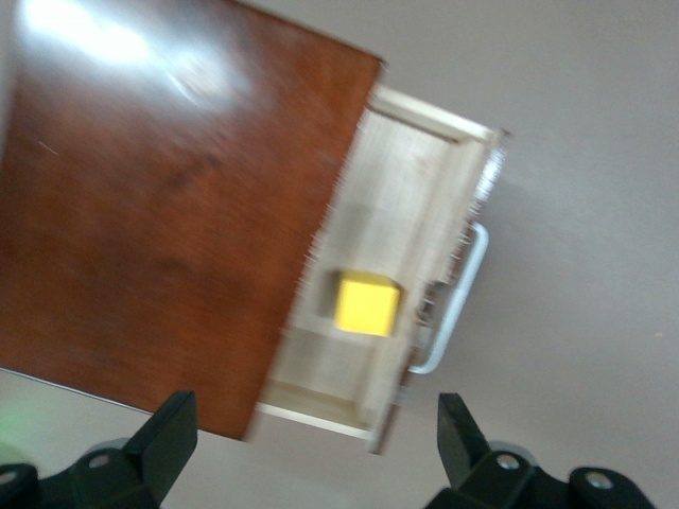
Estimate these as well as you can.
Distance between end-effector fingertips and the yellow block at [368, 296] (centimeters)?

23

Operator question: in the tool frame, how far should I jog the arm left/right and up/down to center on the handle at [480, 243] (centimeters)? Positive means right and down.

(15, -6)

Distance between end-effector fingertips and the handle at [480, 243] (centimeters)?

31

